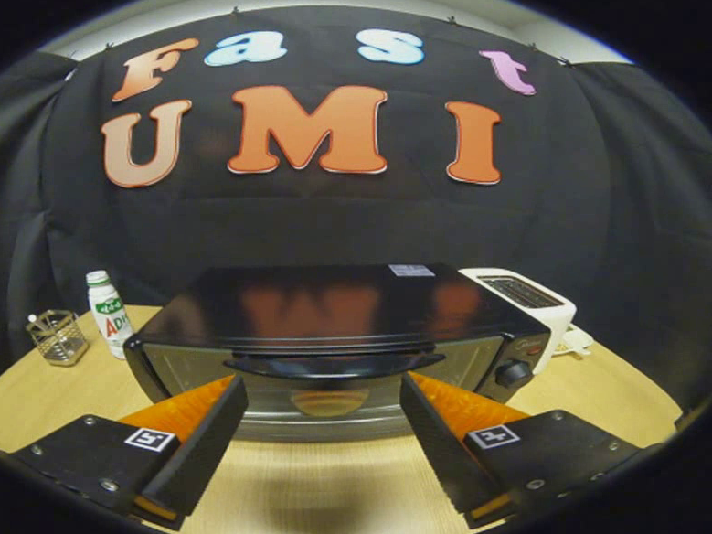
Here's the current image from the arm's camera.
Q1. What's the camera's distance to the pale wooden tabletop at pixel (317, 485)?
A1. Roughly 222 millimeters.

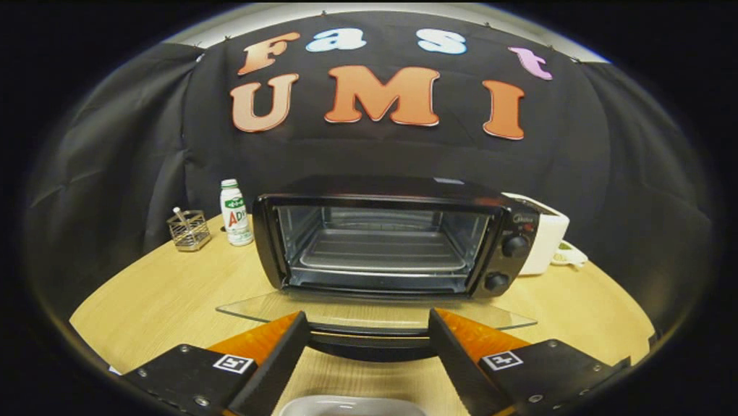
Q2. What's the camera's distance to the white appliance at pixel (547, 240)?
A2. Roughly 347 millimeters.

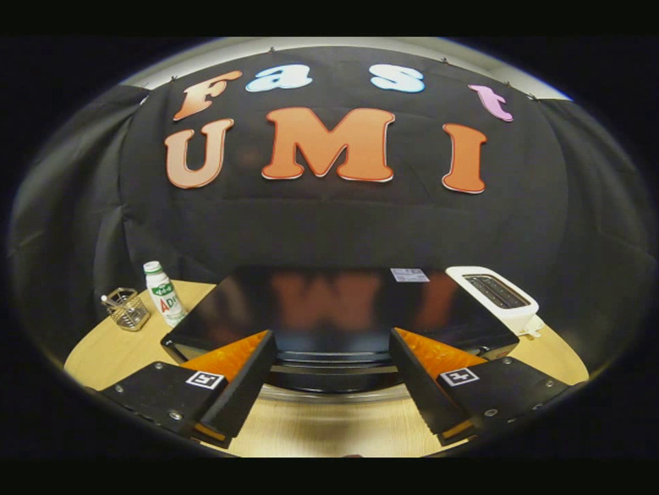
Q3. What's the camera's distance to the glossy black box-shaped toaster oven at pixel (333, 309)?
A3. Roughly 230 millimeters.

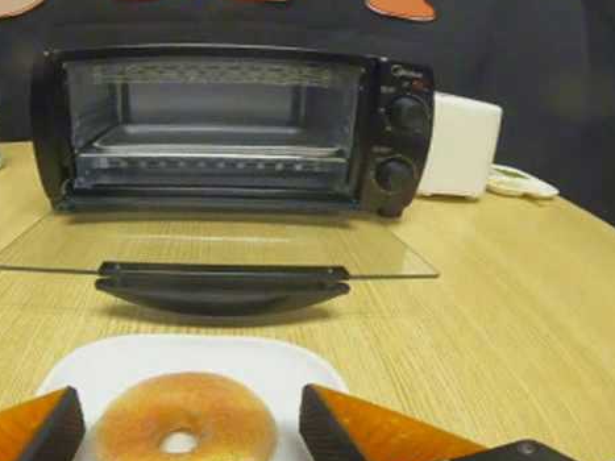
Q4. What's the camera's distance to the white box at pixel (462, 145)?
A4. Roughly 506 millimeters.

